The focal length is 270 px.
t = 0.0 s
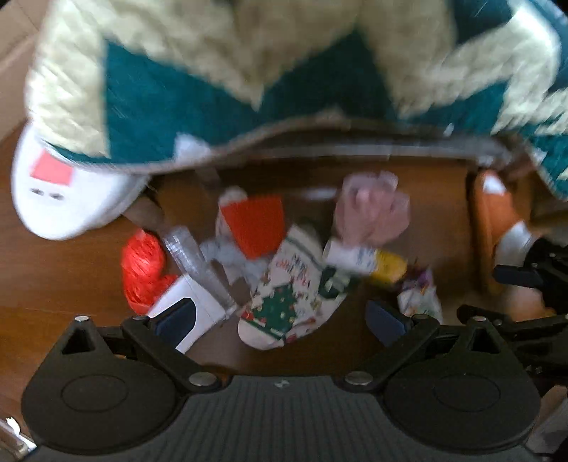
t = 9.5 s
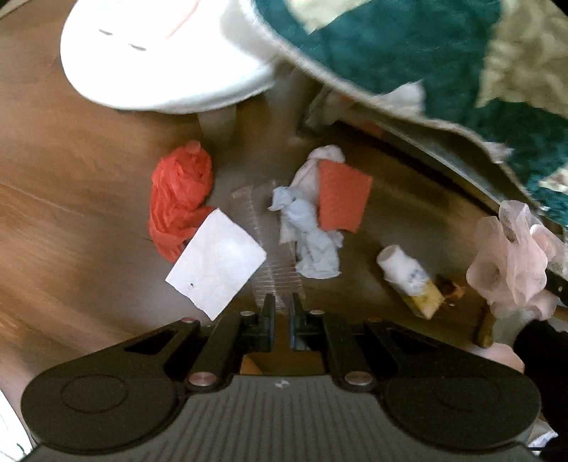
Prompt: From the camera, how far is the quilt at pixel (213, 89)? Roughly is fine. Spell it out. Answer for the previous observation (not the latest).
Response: sixteen centimetres

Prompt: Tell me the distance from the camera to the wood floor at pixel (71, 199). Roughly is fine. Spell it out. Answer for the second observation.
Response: thirty-one centimetres

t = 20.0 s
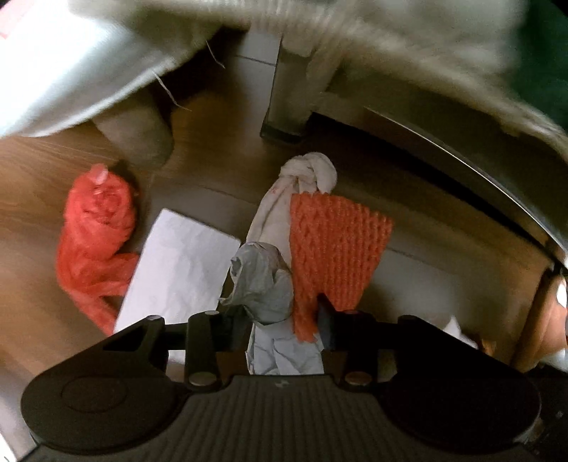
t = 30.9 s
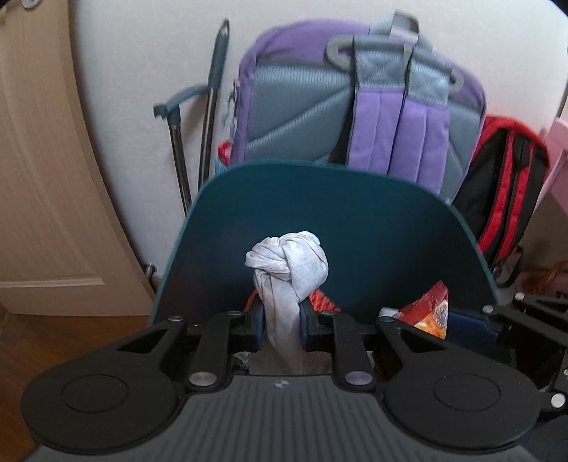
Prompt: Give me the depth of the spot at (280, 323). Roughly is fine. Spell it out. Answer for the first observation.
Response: thirty-two centimetres

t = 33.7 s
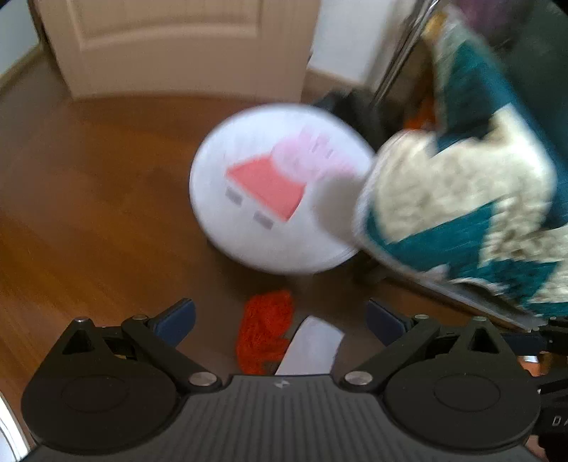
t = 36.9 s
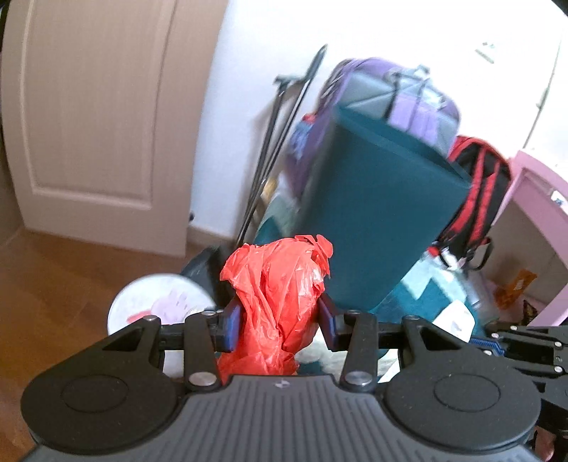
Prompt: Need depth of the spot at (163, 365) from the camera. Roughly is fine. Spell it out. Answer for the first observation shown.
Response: six centimetres

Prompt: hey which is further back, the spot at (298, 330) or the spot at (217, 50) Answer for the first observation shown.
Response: the spot at (298, 330)

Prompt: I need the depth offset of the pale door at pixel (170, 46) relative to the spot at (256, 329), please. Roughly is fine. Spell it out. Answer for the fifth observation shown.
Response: eight centimetres

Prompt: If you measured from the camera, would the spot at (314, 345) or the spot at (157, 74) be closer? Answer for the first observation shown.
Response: the spot at (157, 74)

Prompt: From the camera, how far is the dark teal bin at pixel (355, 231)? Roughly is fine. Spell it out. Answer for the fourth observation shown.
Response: twenty-seven centimetres

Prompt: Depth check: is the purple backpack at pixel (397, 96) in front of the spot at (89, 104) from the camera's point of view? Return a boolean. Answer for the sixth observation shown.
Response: true

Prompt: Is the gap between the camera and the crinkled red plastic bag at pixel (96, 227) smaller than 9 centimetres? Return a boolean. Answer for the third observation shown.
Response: false

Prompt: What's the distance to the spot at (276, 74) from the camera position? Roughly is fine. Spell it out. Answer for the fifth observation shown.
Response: fifty-six centimetres

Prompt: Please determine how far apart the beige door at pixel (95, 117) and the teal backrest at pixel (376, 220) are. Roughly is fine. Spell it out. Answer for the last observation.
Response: seventy-five centimetres

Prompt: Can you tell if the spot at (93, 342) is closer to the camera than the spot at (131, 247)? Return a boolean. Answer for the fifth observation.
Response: true

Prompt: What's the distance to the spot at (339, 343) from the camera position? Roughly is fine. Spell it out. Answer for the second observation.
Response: eight centimetres

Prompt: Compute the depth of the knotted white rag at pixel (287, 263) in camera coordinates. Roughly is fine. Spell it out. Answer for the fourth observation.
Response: thirteen centimetres

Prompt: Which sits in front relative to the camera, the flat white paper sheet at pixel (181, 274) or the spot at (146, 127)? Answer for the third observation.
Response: the spot at (146, 127)

